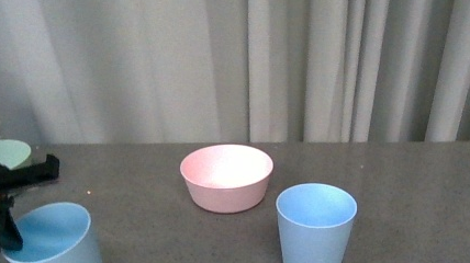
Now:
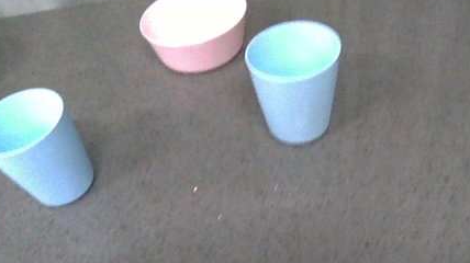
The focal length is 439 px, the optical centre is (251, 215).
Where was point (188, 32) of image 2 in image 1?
[217, 179]
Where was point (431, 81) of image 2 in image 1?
[426, 248]
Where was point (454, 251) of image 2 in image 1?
out of view
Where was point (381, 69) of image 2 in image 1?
[383, 233]
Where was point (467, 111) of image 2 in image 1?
out of view
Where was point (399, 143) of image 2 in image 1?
out of view
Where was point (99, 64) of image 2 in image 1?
[134, 193]
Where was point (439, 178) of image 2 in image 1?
out of view
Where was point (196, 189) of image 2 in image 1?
out of view
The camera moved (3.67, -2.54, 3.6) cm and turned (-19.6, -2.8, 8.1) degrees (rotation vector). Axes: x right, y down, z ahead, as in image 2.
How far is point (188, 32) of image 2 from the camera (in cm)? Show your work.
In image 1: (217, 179)
Lens distortion: small
Corrected for the turn = (217, 179) rotated by (19.6, 2.8, -8.1) degrees = (220, 22)
Parallax in x = 220 - 188 = 32 px
Pixels from centre = 220 - 251 = -31 px
Depth = (focal length · move right - pixels from centre · move ahead) / parallax = (439 · 3.67 - (-31) · 3.6) / 32 = (1611.13 - (-111.6)) / 32 = 1722.73 / 32 = 53.8 cm
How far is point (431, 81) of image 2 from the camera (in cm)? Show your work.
In image 1: (426, 248)
Lens distortion: small
Corrected for the turn = (426, 248) rotated by (19.6, 2.8, -8.1) degrees = (452, 65)
Parallax in x = 452 - 431 = 21 px
Pixels from centre = 452 - 251 = 201 px
Depth = (focal length · move right - pixels from centre · move ahead) / parallax = (439 · 3.67 - 201 · 3.6) / 21 = (1611.13 - 723.6) / 21 = 887.53 / 21 = 42.3 cm
